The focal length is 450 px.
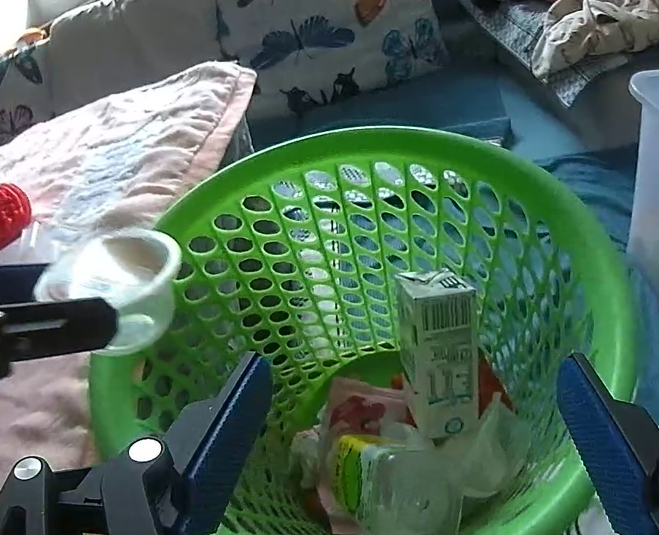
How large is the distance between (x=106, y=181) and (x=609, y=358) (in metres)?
0.405

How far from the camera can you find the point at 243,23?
1031mm

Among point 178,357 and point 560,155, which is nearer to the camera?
point 178,357

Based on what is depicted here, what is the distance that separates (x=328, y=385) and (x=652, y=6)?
85.0cm

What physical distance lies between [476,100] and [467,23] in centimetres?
33.4

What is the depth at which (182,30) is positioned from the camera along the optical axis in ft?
3.398

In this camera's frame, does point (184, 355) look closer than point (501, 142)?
Yes

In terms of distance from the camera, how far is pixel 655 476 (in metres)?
0.061

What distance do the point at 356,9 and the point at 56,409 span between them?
1.097m

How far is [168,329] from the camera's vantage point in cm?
25.8

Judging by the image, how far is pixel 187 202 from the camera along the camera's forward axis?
27.2cm

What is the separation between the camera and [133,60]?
1058mm

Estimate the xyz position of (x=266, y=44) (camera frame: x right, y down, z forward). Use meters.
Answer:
(-0.181, -0.563, 1.046)

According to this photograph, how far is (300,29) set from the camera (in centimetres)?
102.2

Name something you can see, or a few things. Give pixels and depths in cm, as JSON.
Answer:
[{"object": "milk carton", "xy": [438, 353], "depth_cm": 27.7}, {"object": "plastic bottle", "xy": [391, 479], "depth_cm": 21.2}]

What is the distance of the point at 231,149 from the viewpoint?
1.346 feet

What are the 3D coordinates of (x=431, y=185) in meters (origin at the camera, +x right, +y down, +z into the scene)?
(0.069, -0.056, 0.297)

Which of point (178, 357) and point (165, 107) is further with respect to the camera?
point (165, 107)
